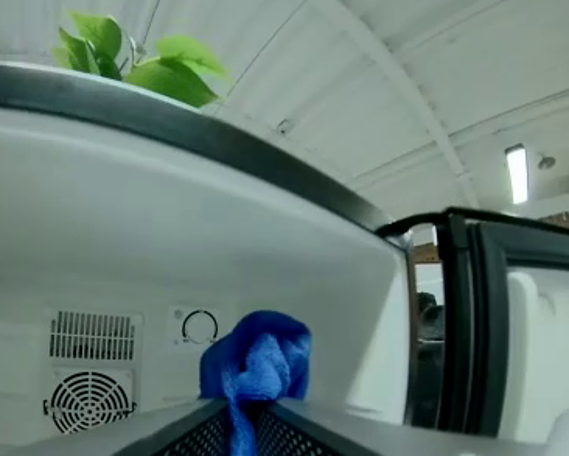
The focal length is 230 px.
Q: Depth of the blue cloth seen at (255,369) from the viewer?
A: Approximately 93 mm
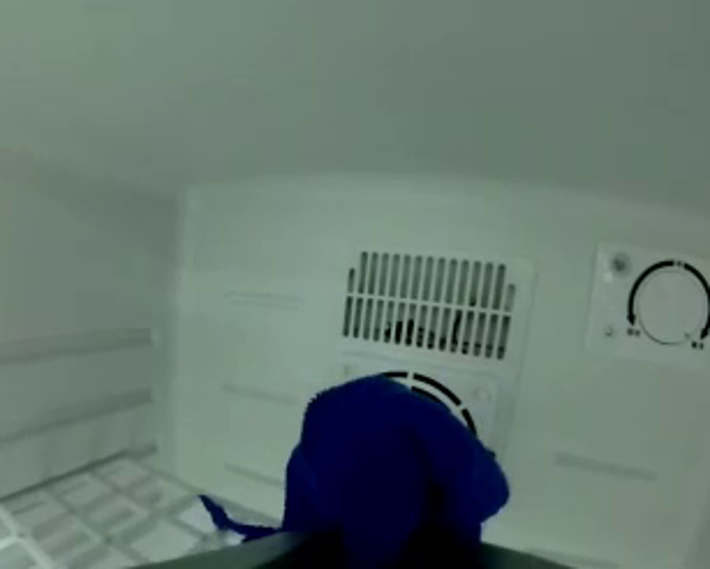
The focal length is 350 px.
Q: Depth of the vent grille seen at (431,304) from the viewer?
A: Approximately 172 mm
